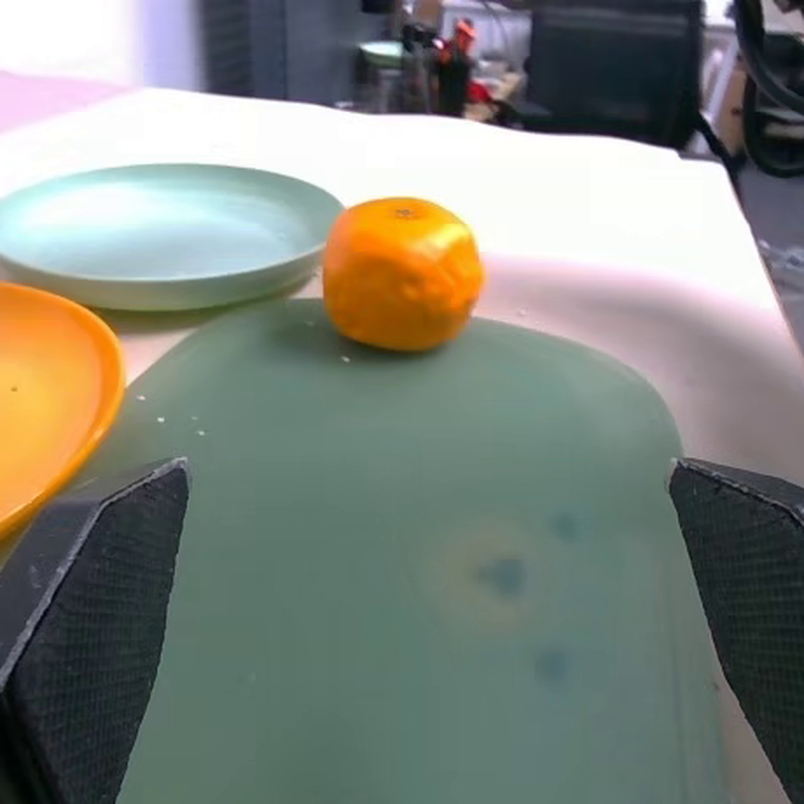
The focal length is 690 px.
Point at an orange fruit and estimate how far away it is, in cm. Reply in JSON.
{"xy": [404, 270], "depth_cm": 26.7}
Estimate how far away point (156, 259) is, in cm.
36.7
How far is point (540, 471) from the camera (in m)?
0.241
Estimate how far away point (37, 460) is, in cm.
22.8
